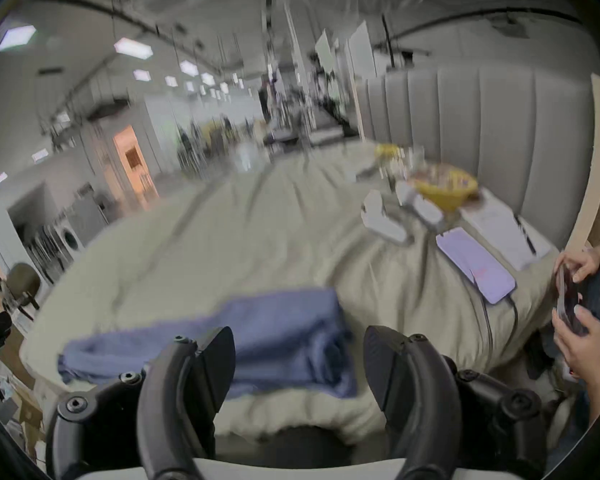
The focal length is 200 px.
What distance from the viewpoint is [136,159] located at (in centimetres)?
526.7

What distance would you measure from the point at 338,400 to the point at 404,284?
19.0cm

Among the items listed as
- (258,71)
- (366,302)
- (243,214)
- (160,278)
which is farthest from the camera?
(258,71)

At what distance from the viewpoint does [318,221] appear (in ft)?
1.569

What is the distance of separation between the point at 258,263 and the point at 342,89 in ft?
12.790

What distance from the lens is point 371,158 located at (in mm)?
761

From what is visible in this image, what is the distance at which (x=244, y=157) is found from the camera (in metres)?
4.608

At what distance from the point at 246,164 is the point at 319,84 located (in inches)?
91.42

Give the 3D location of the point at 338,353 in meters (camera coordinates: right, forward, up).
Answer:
(0.043, 0.202, -0.126)

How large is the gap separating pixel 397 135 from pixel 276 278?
0.782 meters

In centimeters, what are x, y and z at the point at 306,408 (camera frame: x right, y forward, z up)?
(0.7, 17.9, -18.9)

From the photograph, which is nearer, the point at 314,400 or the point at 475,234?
the point at 314,400

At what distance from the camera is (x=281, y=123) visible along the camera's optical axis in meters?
3.759

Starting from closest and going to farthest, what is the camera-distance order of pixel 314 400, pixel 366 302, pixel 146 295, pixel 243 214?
pixel 314 400 → pixel 366 302 → pixel 146 295 → pixel 243 214

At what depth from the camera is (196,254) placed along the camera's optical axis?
48.6 centimetres

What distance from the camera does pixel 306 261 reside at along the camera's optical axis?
1.242ft

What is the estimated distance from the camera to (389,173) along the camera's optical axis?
1.936 feet

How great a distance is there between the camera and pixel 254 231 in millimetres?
507

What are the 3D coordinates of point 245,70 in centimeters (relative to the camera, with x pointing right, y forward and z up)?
(-186.0, 531.0, 585.2)

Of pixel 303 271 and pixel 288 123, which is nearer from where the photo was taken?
pixel 303 271

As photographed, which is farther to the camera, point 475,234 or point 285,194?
point 285,194

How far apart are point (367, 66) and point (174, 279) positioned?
3.081 meters

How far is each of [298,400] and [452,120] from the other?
0.736m
